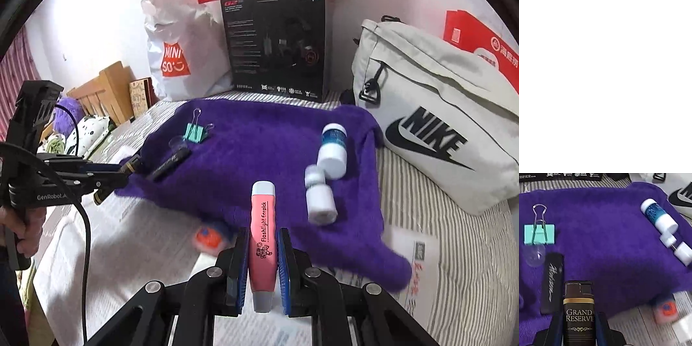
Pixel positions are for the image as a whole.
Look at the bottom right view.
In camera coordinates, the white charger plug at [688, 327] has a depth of 18.2 cm.
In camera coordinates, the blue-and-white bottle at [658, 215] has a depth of 29.9 cm.
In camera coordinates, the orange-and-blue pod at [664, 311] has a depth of 19.4 cm.
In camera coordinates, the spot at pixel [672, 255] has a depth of 28.2 cm.
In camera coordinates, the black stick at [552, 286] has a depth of 17.8 cm.
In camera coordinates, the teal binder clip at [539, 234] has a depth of 21.7 cm.
